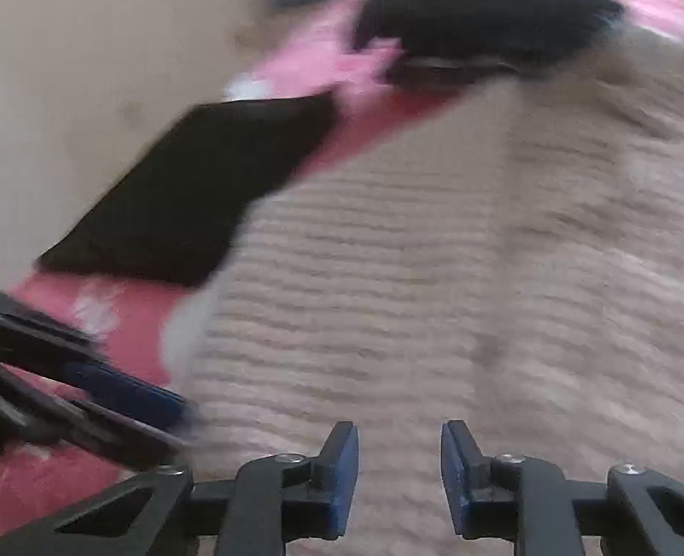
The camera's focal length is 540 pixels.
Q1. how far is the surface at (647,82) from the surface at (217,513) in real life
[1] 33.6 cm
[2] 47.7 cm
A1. 1

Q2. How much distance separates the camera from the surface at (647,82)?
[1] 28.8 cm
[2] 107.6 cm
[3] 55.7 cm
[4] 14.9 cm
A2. 1

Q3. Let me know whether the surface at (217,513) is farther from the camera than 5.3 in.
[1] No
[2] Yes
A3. 1

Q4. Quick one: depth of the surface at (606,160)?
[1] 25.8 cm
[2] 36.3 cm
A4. 1

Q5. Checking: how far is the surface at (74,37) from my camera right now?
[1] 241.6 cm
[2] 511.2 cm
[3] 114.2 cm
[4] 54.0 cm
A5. 3

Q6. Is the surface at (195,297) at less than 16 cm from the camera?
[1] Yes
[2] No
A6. 2

